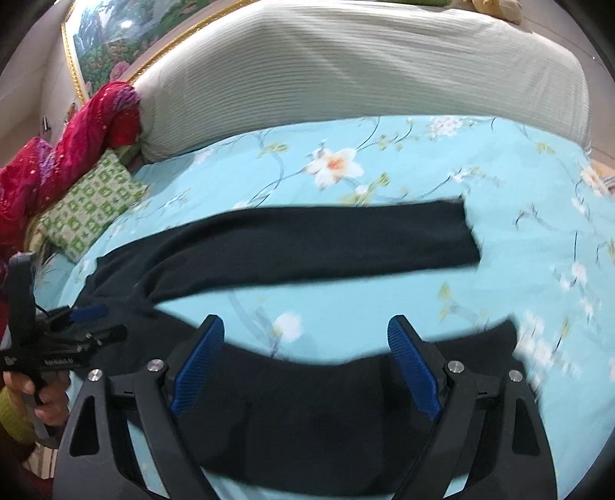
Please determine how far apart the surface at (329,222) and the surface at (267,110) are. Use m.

Approximately 0.386 m.

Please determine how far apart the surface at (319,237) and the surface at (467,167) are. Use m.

Approximately 0.263 m.

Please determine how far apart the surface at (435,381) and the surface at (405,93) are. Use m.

Approximately 0.519 m.

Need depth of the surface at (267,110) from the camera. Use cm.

Approximately 48.6 cm.

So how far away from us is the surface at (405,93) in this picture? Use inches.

Approximately 14.9 in.

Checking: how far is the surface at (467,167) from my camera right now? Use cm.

Approximately 28.7 cm.

